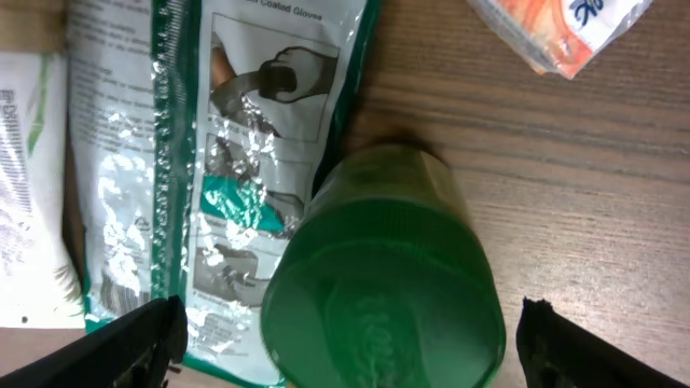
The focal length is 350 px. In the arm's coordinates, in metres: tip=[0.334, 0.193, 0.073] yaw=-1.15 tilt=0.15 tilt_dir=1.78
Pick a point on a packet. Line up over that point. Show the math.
Packet: pixel (260, 58)
Spot straight below the gripper: (341, 321)
Gap right in the picture ≈ -0.040 m
Gap up in the picture ≈ 0.065 m
Picture right, in the arm's axes = (cos(yaw), sin(yaw)) = (cos(-1.15), sin(-1.15)) = (0.408, -0.913)
Picture up, in the arm's axes = (-sin(yaw), cos(yaw)) = (0.913, 0.408)
Move = gap right × picture right + gap up × picture up = -0.040 × (0.408, -0.913) + 0.065 × (0.913, 0.408) = (0.043, 0.063) m
Goal = tip + move = (0.334, 0.193) + (0.043, 0.063) = (0.377, 0.256) m
Distance to move = √(0.043² + 0.063²) = 0.076 m
Lined up already (within 0.02 m)? 0.076 ≥ 0.02, so no
